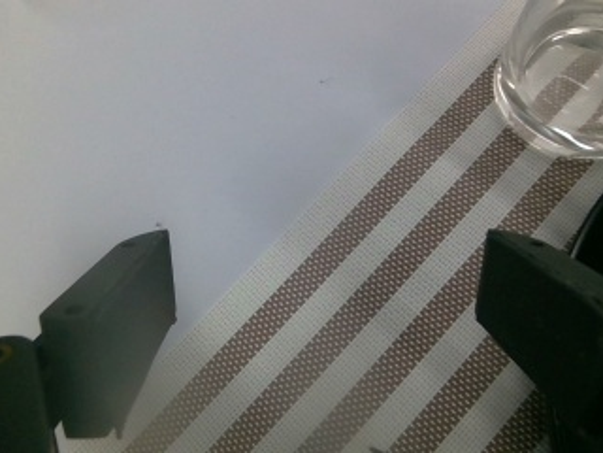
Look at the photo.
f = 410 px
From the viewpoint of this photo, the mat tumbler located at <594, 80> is 17 cm away.
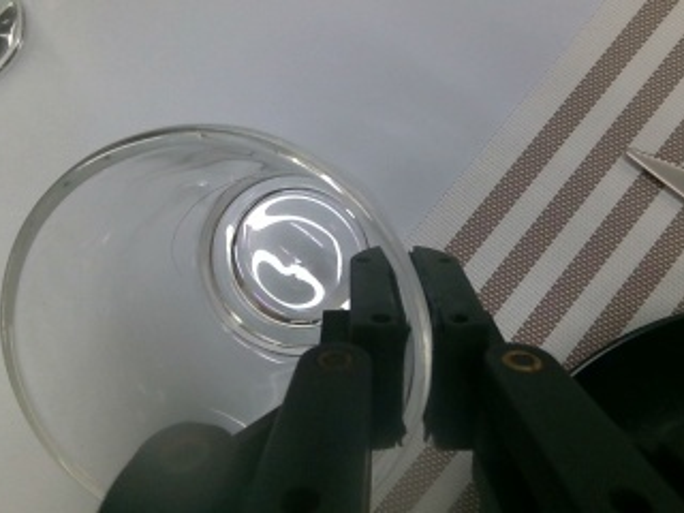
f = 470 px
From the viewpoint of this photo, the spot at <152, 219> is 18 cm away.
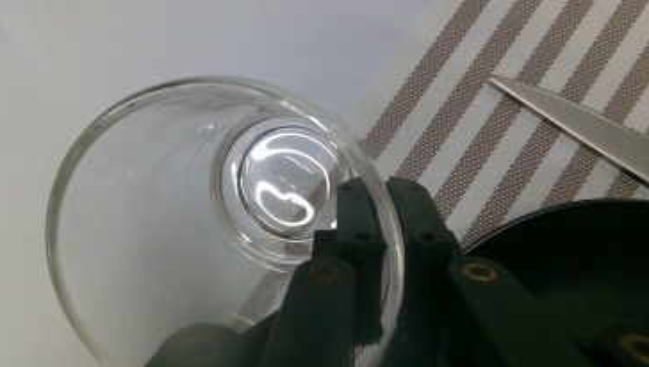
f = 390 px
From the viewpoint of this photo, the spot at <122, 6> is 22 cm away.
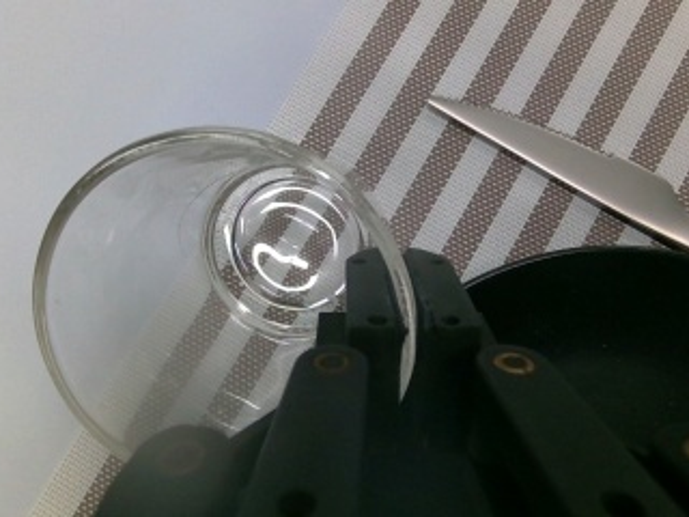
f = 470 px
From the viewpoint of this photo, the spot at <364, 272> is 10 cm away.
